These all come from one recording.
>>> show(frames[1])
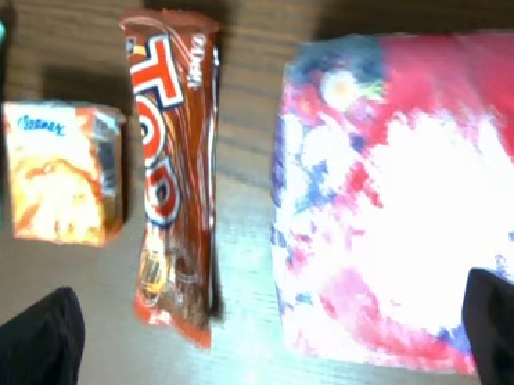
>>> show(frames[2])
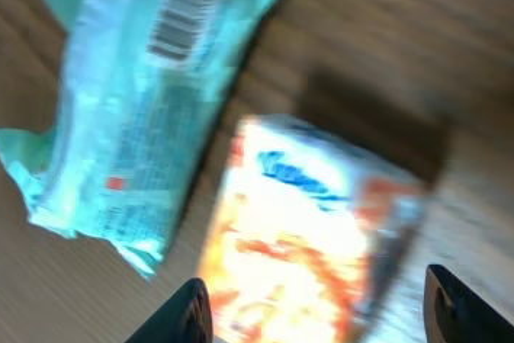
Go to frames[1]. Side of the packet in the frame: left.
